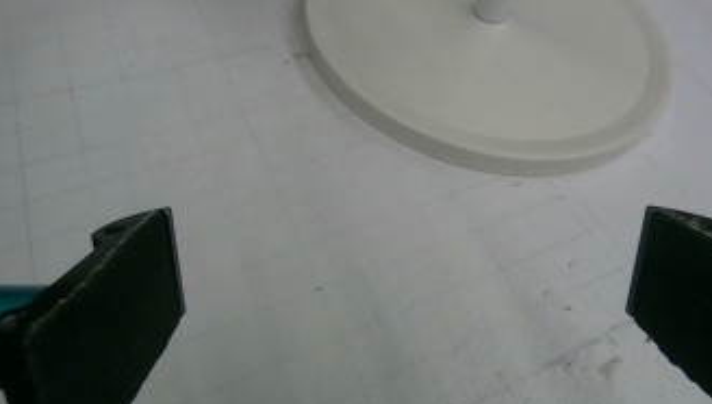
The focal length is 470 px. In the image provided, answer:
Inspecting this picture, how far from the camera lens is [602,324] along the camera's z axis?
182 mm

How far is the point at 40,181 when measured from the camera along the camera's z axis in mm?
189

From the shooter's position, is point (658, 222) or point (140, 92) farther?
point (140, 92)

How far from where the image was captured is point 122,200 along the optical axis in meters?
0.188

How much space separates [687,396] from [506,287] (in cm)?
7.3

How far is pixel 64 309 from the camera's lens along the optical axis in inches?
2.37

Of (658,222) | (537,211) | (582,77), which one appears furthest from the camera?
(582,77)

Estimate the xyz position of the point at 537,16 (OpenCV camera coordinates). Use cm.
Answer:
(10.3, -10.6, 26.9)

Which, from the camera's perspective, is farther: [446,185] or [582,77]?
[582,77]

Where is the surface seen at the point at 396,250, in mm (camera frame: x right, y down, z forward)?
(16, 20, 189)

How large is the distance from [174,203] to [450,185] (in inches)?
4.62

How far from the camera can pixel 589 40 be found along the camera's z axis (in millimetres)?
260

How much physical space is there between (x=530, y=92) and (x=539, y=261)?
0.285 feet

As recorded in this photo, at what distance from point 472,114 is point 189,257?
0.454ft

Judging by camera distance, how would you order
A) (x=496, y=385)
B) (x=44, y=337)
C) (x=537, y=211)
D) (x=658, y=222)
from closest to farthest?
1. (x=44, y=337)
2. (x=658, y=222)
3. (x=496, y=385)
4. (x=537, y=211)

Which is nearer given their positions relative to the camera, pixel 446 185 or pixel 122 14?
pixel 446 185

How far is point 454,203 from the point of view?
0.205 m

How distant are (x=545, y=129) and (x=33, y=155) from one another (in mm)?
225

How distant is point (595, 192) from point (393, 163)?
0.095m

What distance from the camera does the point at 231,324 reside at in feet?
0.543

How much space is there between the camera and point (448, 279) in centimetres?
18.5

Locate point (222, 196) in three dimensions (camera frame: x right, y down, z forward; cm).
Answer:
(-5.5, -0.2, 19.4)

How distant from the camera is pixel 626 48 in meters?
0.259
